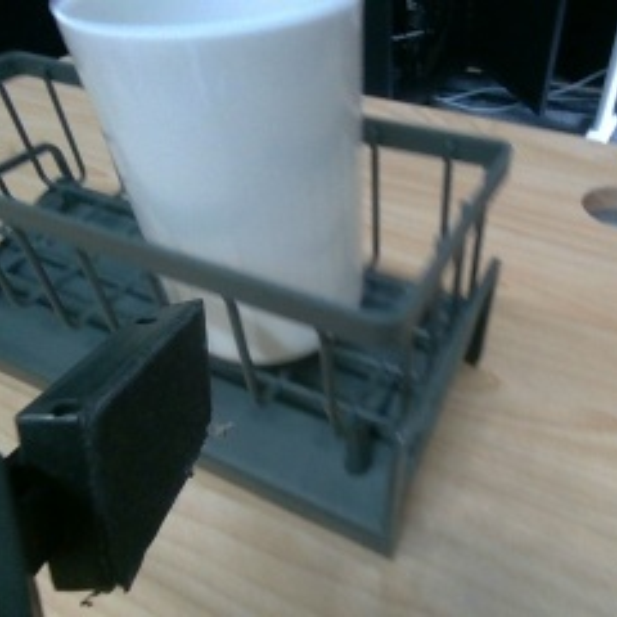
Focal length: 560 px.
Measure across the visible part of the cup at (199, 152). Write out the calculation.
Actual size ≈ 6.1 cm
Opposite edges: (111, 152), (358, 152)
Apparent size = 358 - 111 = 247 px
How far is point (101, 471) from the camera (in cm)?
6.3
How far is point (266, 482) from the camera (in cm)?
19.0
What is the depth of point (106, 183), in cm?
37.1
